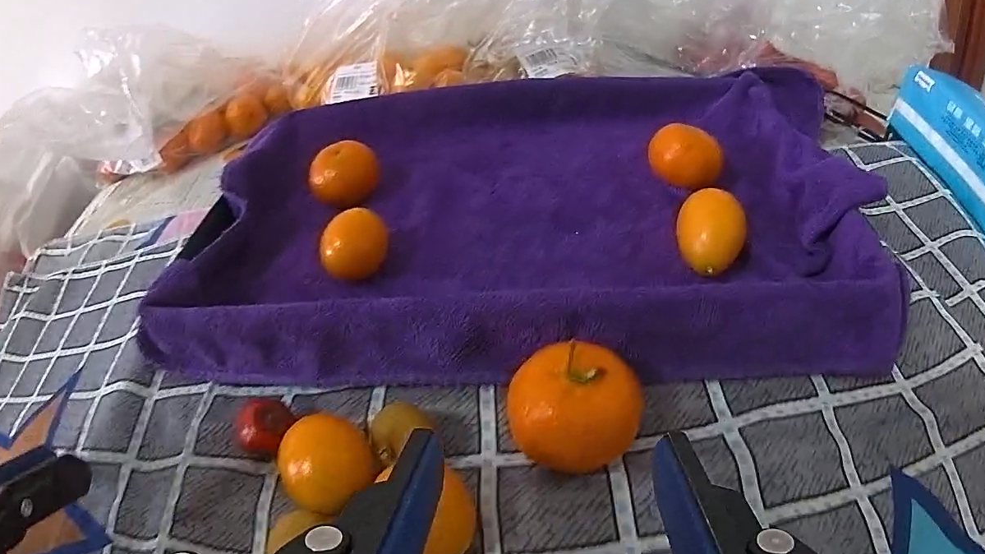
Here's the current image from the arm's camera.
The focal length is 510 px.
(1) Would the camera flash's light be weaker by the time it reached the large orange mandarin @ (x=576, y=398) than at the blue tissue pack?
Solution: No.
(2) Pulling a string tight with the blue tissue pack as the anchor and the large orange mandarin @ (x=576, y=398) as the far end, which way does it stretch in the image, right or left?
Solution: Left.
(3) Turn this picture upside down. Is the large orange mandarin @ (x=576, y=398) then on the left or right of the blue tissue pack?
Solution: Right.
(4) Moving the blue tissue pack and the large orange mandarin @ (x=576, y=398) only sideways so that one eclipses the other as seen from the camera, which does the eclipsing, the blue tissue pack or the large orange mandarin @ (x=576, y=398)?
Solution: The large orange mandarin.
